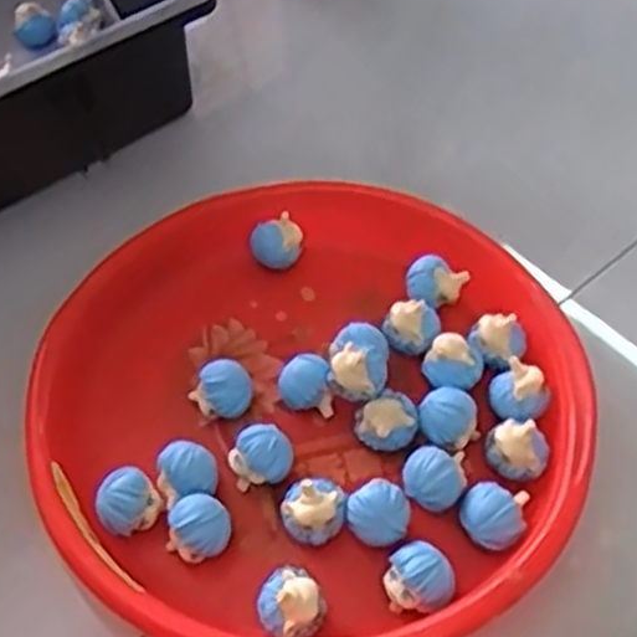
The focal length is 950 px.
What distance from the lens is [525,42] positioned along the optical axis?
628 millimetres

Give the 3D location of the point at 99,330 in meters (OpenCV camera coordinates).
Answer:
(-0.112, 0.006, 0.485)

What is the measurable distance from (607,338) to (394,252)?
0.385 ft

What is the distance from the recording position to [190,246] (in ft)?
1.669

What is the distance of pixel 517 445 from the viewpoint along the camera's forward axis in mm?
434

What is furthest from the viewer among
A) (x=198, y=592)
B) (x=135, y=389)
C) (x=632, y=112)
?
(x=632, y=112)

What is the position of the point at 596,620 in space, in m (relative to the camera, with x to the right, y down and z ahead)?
(0.116, 0.126, 0.415)

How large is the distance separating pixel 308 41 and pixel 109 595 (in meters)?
0.399

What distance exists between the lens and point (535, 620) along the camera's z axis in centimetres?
41.7

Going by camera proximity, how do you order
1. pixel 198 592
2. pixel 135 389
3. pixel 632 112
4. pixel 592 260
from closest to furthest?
pixel 198 592
pixel 135 389
pixel 592 260
pixel 632 112

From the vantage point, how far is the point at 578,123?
0.584m

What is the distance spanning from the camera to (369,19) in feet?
2.137

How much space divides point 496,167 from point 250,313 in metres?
0.181

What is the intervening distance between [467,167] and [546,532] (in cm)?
24.4

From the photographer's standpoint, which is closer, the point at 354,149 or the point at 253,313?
the point at 253,313

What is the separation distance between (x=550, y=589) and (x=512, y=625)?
23mm

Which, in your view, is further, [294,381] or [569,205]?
[569,205]

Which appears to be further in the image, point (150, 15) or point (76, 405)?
point (150, 15)

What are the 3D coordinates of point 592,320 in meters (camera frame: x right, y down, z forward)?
(0.142, 0.001, 0.499)

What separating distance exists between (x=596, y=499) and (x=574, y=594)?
45 millimetres

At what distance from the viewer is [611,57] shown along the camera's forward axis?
617 millimetres

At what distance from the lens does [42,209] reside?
1.848 feet

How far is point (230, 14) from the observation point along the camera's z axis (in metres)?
1.096
